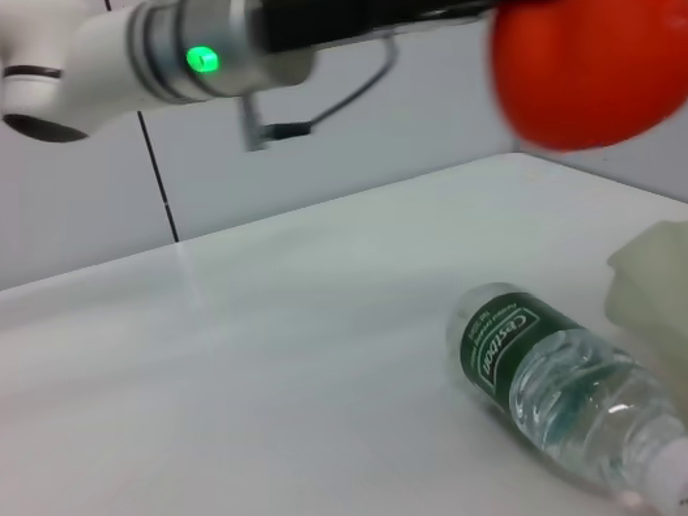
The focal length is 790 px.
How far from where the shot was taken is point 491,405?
0.435 meters

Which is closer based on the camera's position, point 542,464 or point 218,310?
point 542,464

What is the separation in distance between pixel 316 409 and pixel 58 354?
0.246m

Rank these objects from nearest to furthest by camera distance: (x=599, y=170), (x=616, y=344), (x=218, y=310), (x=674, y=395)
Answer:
1. (x=674, y=395)
2. (x=616, y=344)
3. (x=218, y=310)
4. (x=599, y=170)

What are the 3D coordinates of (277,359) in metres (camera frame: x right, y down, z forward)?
(-0.045, 0.068, 0.533)

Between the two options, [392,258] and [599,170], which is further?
[599,170]

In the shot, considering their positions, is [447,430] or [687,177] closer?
[447,430]

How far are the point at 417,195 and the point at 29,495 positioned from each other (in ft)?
1.628

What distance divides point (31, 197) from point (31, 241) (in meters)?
0.042

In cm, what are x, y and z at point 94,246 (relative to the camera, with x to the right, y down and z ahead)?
(-24.8, -1.2, 79.6)

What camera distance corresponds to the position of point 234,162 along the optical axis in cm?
81.8

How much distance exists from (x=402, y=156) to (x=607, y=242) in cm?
31.4

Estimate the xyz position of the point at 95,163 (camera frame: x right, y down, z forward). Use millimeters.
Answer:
(-240, -91, 774)

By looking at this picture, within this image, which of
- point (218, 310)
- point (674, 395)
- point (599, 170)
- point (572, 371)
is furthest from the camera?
point (599, 170)

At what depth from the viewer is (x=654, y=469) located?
1.010ft

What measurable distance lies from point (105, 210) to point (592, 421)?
57.7cm

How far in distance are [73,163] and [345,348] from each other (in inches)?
15.04

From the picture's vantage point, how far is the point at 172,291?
0.687m

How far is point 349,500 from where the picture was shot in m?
0.382

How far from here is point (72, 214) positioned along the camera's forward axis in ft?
2.561

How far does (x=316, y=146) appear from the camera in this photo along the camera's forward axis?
2.765ft

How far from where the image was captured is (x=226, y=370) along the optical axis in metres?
0.532

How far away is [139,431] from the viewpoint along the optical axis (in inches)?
18.87
